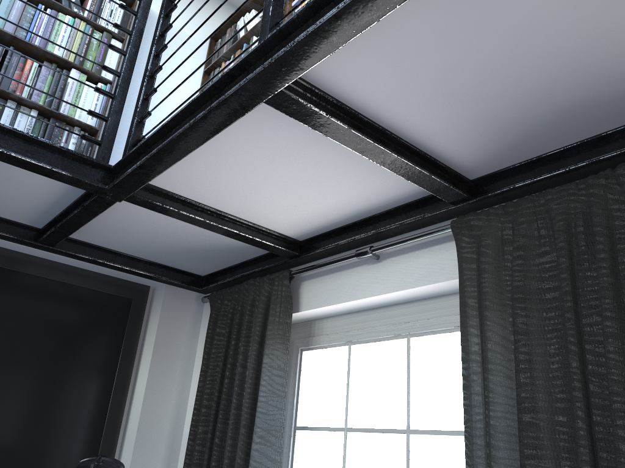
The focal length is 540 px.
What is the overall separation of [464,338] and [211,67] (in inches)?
99.8

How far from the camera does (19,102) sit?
8.10ft

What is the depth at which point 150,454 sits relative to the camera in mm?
2672

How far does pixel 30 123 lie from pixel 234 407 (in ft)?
5.15

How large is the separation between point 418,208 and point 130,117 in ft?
6.23

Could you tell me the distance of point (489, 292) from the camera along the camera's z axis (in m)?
1.55

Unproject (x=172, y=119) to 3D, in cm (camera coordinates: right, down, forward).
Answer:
(-42, -28, 161)

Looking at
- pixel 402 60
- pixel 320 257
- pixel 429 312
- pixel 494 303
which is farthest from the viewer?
pixel 320 257

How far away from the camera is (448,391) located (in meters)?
1.85

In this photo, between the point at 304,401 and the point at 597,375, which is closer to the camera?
the point at 597,375

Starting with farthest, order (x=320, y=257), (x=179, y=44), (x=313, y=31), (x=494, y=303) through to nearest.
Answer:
(x=179, y=44), (x=320, y=257), (x=494, y=303), (x=313, y=31)

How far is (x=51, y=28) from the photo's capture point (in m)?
2.63

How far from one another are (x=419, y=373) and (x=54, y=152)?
1501mm

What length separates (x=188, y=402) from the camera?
113 inches

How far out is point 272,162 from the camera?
1.79 metres

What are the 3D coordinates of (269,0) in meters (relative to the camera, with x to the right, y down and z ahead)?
(-0.11, -0.54, 1.38)

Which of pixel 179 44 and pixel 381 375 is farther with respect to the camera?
pixel 179 44

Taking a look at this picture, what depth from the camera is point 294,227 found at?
228 centimetres

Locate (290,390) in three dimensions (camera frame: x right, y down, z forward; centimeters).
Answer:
(-10, 81, 245)

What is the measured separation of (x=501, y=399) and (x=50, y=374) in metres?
2.12

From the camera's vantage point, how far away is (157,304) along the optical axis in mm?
2961

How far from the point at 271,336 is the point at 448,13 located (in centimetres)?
157

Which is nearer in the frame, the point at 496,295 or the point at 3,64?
the point at 496,295
